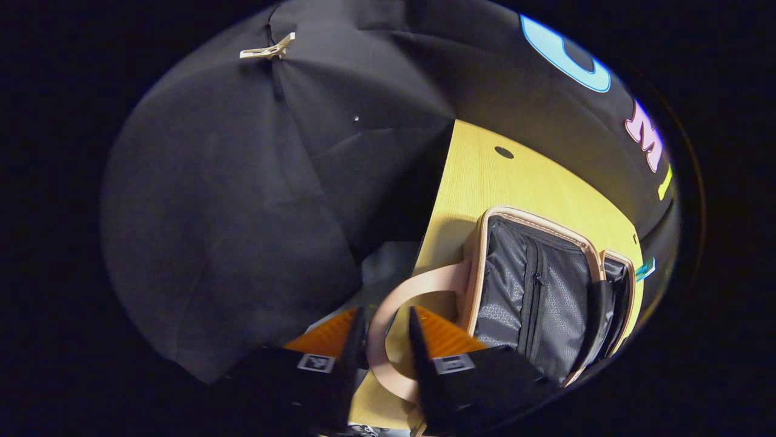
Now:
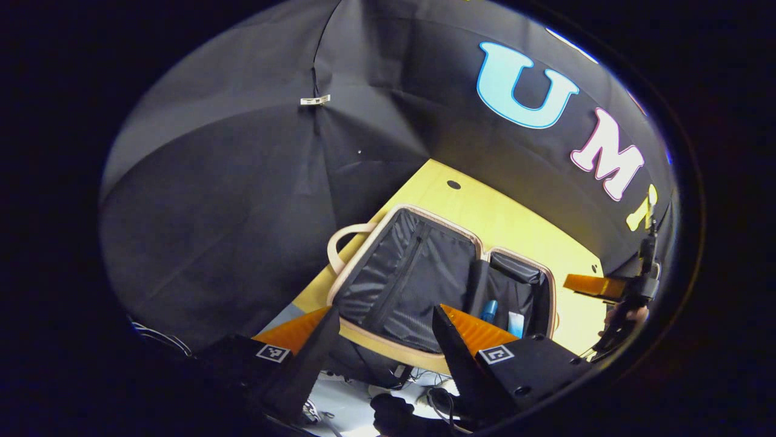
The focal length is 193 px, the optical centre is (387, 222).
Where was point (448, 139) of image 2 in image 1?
[483, 93]
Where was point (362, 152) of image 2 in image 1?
[359, 119]
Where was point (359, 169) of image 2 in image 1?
[360, 143]
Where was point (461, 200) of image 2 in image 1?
[525, 176]
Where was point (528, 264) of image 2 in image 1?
[618, 261]
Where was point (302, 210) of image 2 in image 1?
[287, 225]
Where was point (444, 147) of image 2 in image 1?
[476, 103]
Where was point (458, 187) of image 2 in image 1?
[511, 155]
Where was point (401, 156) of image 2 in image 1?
[418, 119]
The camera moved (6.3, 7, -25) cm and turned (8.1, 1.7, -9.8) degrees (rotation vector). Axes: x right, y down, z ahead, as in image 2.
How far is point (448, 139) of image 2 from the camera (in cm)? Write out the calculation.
Match in image 1: (483, 93)
Lens distortion: too large to triangulate
Depth by eye ≈ 64.8 cm
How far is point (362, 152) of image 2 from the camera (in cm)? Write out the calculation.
Match in image 1: (359, 119)
Lens distortion: too large to triangulate
Depth by eye ≈ 68.4 cm
